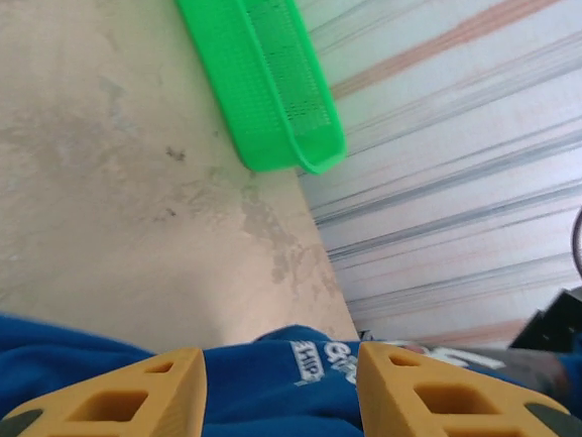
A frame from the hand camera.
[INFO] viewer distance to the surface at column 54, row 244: 11.0 inches.
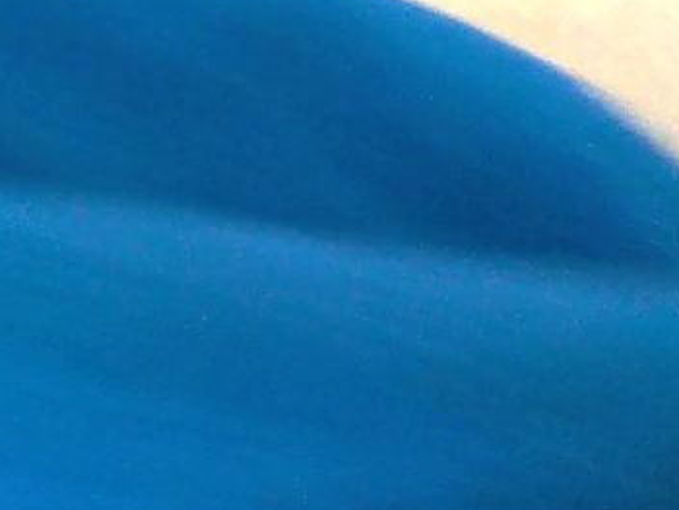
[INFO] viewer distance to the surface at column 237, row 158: 3.8 inches.
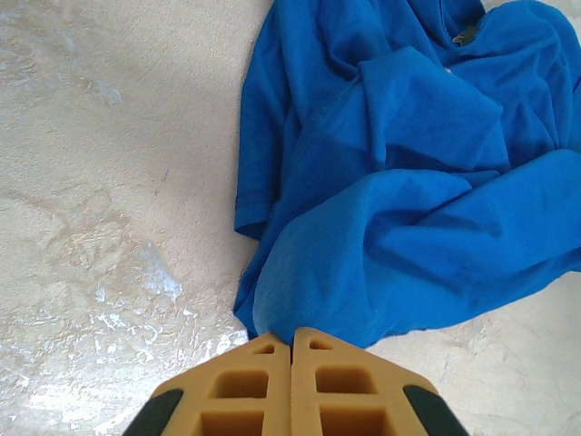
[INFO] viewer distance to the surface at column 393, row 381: 2.5 inches.
